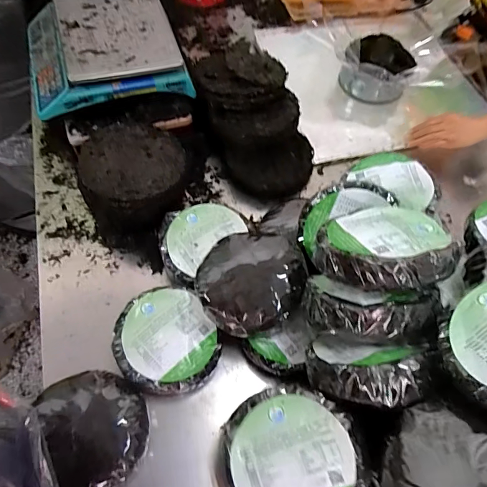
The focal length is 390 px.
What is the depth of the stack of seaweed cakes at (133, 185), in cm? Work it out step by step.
Opposite edges: (76, 172), (189, 172)
True size ~ 22.9 cm
Size in the image = 189 - 76 = 113 px
Depth = focal length * true size / size in the image = 390 * 22.9 / 113 = 79.0 cm
